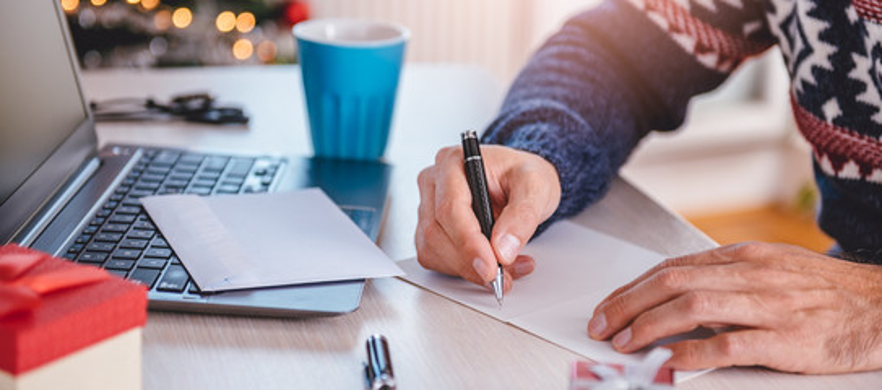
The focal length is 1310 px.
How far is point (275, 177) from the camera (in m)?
0.963
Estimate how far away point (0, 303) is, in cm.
63.7
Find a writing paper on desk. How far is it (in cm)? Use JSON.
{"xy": [557, 290], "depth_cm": 82.8}
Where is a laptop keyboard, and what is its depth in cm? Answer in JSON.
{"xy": [138, 231], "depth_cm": 85.2}
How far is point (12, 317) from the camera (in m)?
0.638
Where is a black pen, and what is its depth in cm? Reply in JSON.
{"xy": [481, 197], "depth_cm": 84.1}
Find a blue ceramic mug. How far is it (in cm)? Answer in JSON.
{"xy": [350, 83], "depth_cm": 99.9}
